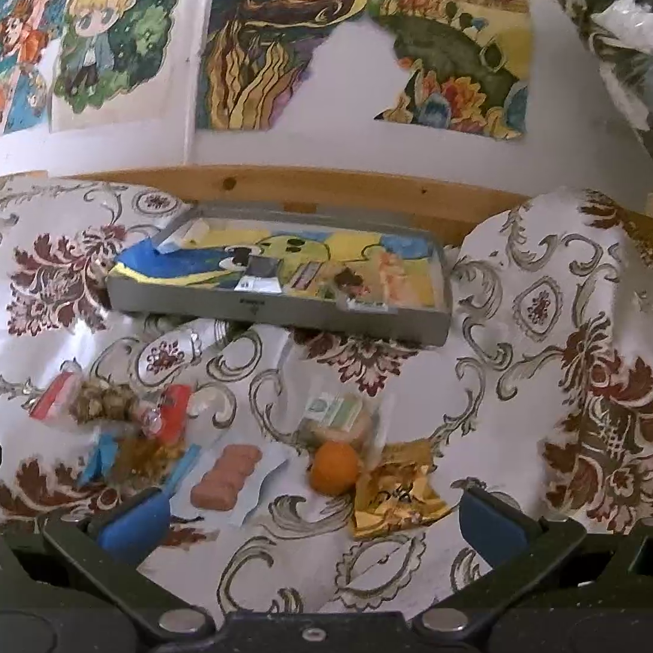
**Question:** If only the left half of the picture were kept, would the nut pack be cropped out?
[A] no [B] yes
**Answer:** [A] no

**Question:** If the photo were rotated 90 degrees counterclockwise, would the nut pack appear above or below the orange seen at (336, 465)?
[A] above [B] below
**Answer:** [B] below

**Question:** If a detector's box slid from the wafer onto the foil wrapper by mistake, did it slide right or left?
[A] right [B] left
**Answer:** [A] right

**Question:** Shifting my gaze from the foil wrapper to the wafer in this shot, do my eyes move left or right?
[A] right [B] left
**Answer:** [B] left

